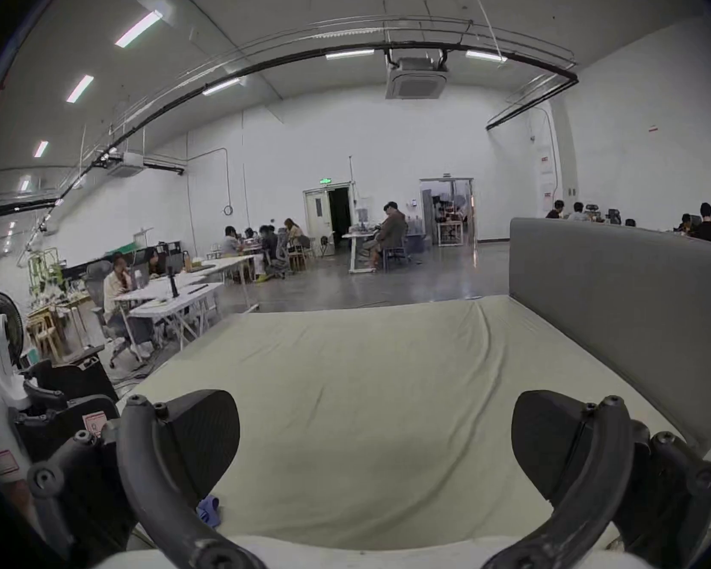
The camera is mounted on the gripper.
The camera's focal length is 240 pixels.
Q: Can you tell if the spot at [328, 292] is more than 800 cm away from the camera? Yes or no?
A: No.
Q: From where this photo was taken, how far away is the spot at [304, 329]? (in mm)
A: 1327 mm.
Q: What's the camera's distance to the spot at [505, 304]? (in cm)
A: 126.3 cm.
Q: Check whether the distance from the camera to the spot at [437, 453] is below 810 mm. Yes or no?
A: Yes.
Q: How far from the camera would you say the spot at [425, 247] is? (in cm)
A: 653.6 cm.
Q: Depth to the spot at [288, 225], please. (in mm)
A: 5924 mm.
